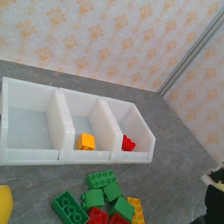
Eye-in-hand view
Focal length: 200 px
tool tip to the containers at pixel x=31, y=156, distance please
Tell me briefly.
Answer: I estimate 0.292 m.
